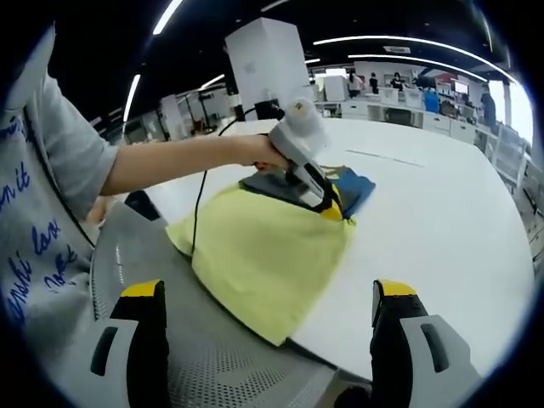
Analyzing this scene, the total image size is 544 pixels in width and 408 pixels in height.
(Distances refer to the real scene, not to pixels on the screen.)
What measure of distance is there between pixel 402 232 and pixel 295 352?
0.256 metres

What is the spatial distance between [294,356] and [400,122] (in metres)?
3.427

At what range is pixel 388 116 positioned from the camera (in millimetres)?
2321

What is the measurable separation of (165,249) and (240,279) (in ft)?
0.684

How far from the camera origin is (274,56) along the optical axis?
2.218 meters

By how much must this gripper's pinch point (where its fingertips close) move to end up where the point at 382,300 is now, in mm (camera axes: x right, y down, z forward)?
(48, -6, -58)

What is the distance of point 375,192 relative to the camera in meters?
0.357

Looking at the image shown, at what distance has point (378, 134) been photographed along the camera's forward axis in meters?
0.690

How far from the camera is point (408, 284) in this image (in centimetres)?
17.5

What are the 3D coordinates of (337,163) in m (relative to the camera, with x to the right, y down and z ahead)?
(0.209, -0.125, 0.507)

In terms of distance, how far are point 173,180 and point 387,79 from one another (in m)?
6.565

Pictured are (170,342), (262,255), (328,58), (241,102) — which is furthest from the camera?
(328,58)

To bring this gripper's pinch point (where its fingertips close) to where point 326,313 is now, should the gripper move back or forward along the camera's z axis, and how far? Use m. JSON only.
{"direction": "forward", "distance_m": 0.058}

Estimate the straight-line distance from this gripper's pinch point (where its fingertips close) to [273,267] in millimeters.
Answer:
140

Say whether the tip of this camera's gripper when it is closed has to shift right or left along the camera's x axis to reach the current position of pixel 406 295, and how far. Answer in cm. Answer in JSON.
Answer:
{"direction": "right", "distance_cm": 6.3}

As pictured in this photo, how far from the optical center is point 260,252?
29.2 centimetres

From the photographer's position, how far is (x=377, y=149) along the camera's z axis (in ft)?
1.812

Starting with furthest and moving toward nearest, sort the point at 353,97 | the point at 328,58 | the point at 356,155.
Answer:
the point at 328,58, the point at 353,97, the point at 356,155

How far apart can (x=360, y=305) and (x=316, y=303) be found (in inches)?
2.30

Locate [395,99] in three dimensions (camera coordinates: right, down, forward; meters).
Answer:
(1.603, -1.337, 1.551)

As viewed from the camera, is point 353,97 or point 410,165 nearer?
point 410,165

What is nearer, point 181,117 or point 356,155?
point 356,155

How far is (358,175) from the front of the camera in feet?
1.413

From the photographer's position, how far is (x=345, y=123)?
93.1cm

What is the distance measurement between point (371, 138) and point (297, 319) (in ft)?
2.504

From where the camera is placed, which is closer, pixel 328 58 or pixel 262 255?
pixel 262 255

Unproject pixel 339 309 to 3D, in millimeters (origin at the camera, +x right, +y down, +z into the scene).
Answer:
(89, 131, 185)
